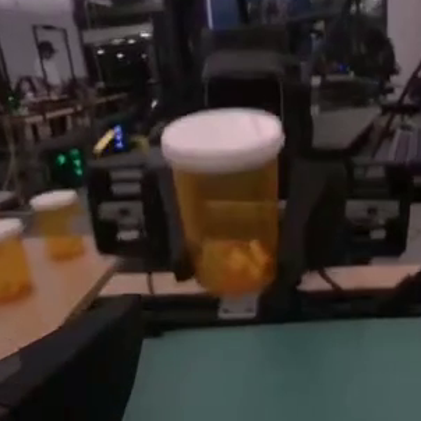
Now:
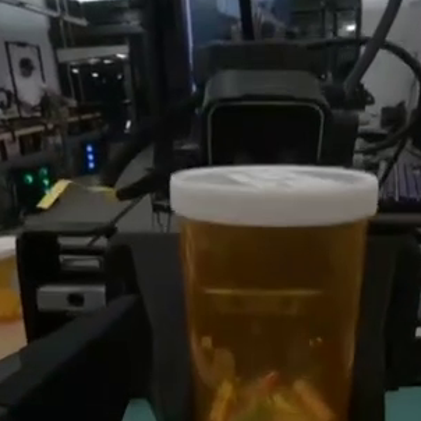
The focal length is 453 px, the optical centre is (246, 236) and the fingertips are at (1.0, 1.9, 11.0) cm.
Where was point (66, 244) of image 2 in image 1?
[115, 175]
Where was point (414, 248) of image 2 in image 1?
[343, 172]
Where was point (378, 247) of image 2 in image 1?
[307, 169]
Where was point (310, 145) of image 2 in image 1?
[275, 108]
